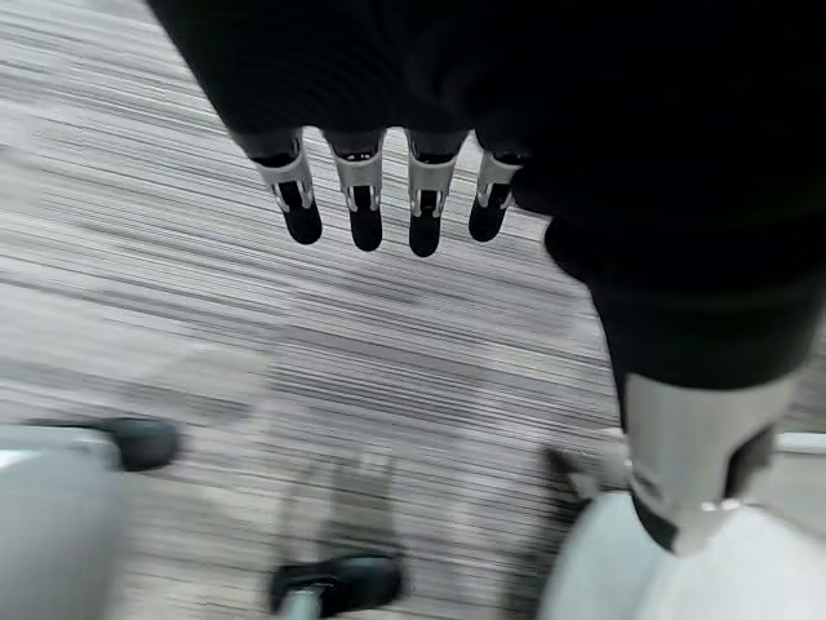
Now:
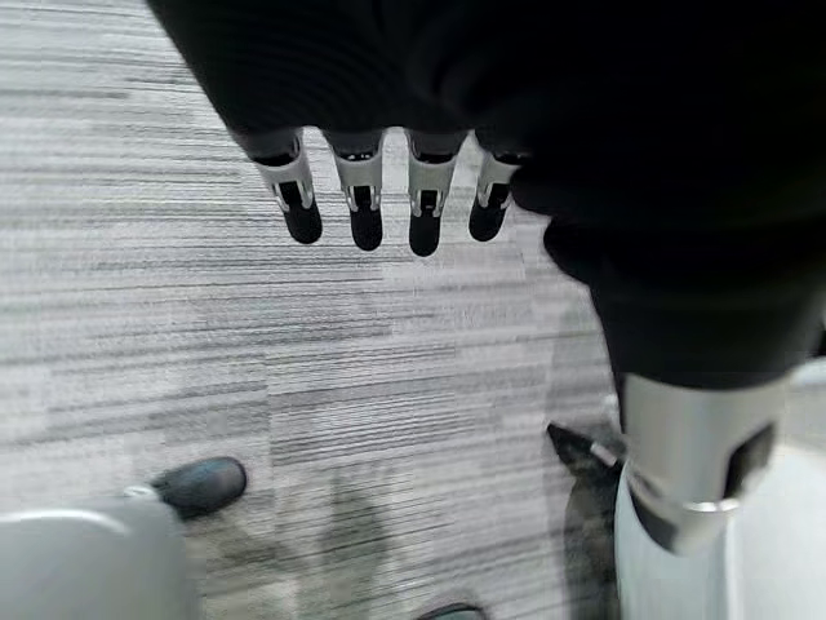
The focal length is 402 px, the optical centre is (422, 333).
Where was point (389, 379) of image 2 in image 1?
[402, 351]
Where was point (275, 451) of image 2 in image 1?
[279, 384]
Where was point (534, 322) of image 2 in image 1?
[562, 340]
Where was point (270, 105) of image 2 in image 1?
on the gripper
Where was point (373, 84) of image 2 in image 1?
on the gripper
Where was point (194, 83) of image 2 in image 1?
hidden
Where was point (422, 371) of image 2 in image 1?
[436, 354]
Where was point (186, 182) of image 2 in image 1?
hidden
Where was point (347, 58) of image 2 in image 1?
on the gripper
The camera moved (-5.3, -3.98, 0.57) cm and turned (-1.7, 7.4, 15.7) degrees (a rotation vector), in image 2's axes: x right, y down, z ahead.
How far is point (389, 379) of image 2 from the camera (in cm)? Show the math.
Same point in image 1: (402, 351)
Lens distortion: small
With the camera's turn undone = (402, 351) rotated by (1.7, -7.4, -15.7) degrees = (354, 351)
Disparity in x = 354 - 389 = -35 px
Pixels from centre = 354 - 422 = -68 px
Depth = (focal length * move right - pixels from centre * move ahead) / disparity = (402 * (-5.3) - (-68) * 0.57) / (-35) = (-2130.6 - (-38.76)) / (-35) = -2091.84 / (-35) = 59.8 cm
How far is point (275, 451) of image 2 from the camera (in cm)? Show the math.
Same point in image 1: (279, 384)
Lens distortion: small
With the camera's turn undone = (279, 384) rotated by (1.7, -7.4, -15.7) degrees = (238, 420)
Disparity in x = 238 - 275 = -37 px
Pixels from centre = 238 - 422 = -184 px
Depth = (focal length * move right - pixels from centre * move ahead) / disparity = (402 * (-5.3) - (-184) * 0.57) / (-37) = (-2130.6 - (-104.88)) / (-37) = -2025.72 / (-37) = 54.7 cm
